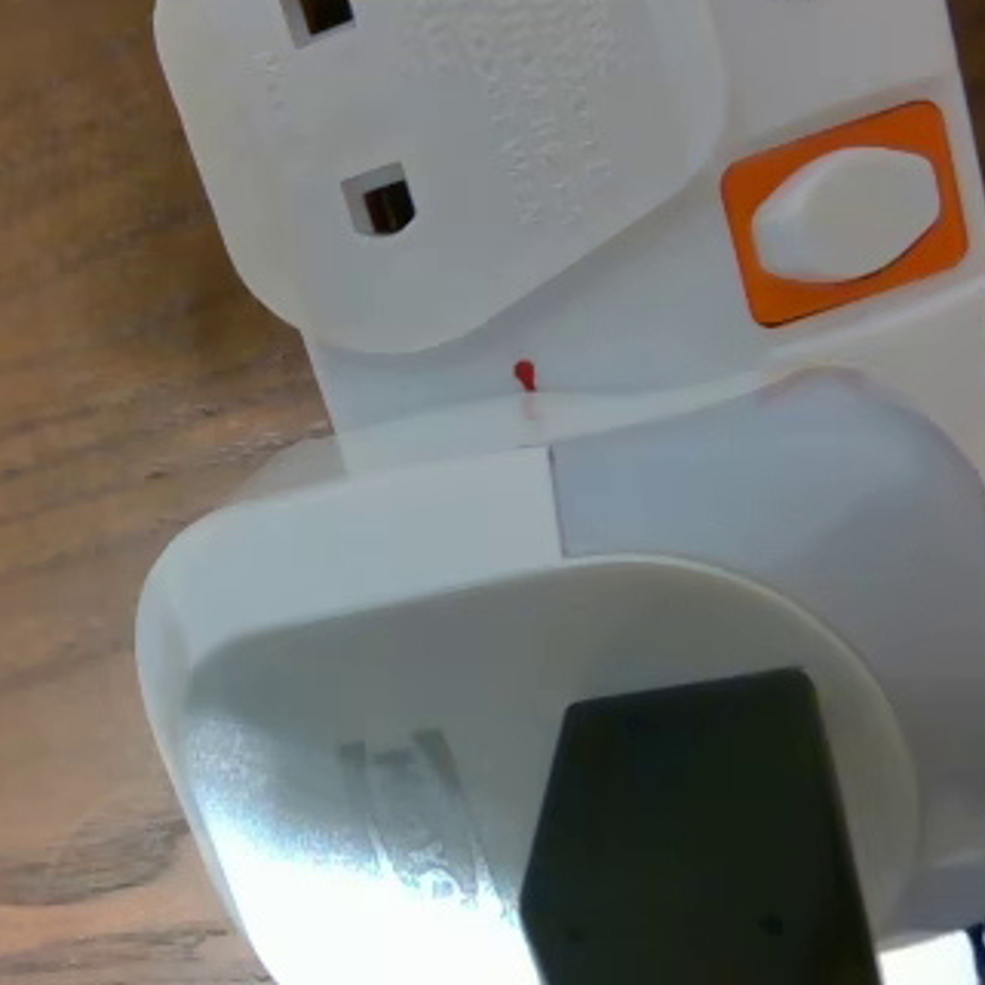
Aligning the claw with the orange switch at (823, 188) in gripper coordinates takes 4.0 centimeters to the right and 5.4 centimeters up.
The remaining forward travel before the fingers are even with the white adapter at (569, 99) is 2.0 centimeters.
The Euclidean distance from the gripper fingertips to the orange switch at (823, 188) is 6.9 centimeters.
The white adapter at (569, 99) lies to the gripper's right.
